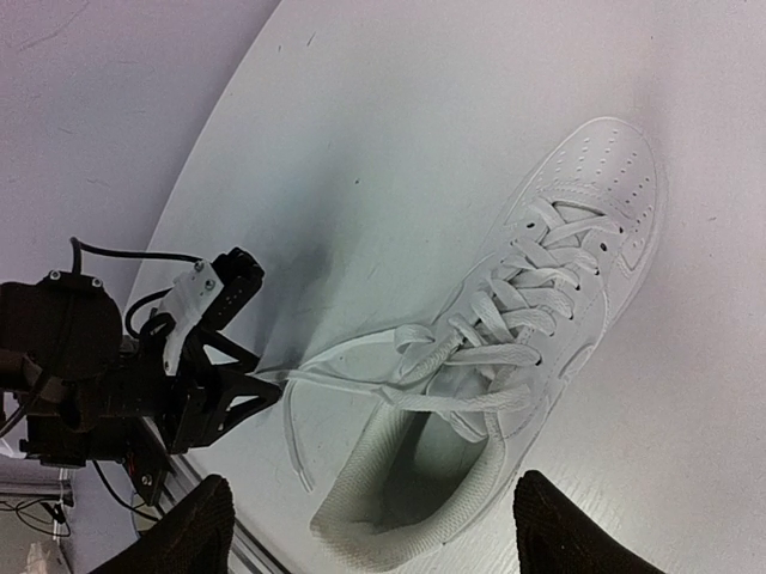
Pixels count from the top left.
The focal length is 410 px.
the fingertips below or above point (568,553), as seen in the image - Above.
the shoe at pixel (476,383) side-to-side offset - Right 37 millimetres.
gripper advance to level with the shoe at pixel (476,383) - 58 millimetres.
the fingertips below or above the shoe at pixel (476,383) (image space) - Below.
